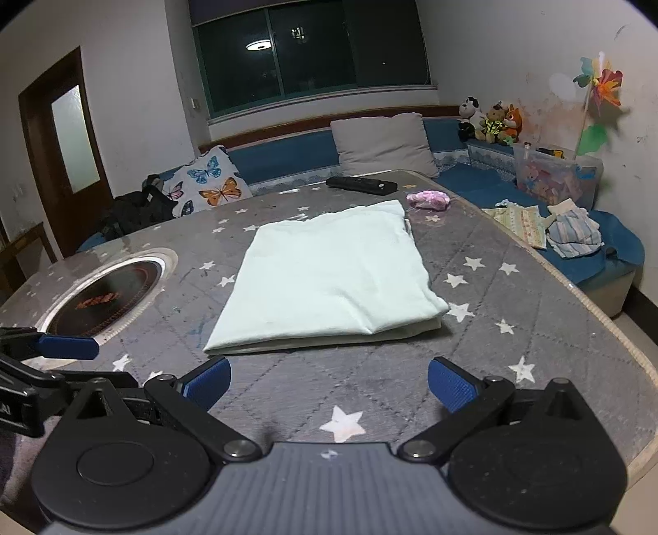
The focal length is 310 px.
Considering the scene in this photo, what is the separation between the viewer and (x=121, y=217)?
1.43 m

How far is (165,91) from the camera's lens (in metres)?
1.59

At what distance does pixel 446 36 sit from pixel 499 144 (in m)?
1.20

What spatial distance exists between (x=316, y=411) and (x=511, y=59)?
205.8cm

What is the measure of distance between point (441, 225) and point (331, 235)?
5.96 inches

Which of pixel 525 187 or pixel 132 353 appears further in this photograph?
pixel 525 187

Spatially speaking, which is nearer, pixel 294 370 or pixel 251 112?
pixel 294 370

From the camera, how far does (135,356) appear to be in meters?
0.25

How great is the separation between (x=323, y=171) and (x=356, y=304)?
5.921ft

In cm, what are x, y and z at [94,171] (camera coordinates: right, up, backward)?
(-207.2, 99.7, -196.9)

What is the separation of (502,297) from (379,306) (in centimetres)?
11.4

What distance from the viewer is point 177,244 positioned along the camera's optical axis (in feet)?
1.61

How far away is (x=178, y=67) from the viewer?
1.57 m

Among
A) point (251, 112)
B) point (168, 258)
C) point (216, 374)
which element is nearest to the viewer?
point (216, 374)

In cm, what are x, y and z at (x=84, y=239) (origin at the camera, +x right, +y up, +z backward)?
(-230.6, 41.8, -217.2)

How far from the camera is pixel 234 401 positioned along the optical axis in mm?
191

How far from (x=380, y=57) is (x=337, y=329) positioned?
2.93 metres

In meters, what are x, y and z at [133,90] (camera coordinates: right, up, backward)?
(-1.404, 1.388, -1.520)

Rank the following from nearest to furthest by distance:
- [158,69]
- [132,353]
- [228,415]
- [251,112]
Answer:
1. [228,415]
2. [132,353]
3. [158,69]
4. [251,112]

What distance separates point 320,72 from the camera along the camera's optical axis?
7.370 ft

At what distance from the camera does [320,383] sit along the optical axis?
0.636ft

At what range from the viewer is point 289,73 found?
2220mm

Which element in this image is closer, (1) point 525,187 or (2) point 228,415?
(2) point 228,415
